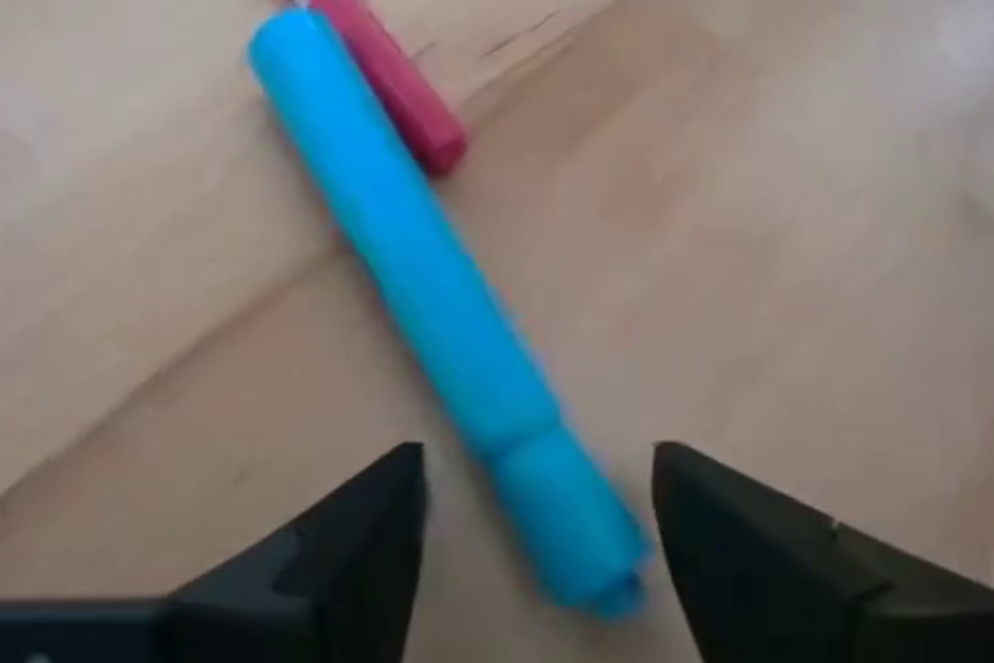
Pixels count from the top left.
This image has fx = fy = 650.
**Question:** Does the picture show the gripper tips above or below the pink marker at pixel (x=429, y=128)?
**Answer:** below

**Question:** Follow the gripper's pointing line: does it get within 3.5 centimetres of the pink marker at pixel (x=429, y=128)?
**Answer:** no

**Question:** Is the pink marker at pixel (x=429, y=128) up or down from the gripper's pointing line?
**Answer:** up

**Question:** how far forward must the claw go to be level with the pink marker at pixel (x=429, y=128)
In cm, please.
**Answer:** ~3.8 centimetres

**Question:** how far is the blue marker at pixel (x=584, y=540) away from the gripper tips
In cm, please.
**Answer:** ~1.5 centimetres

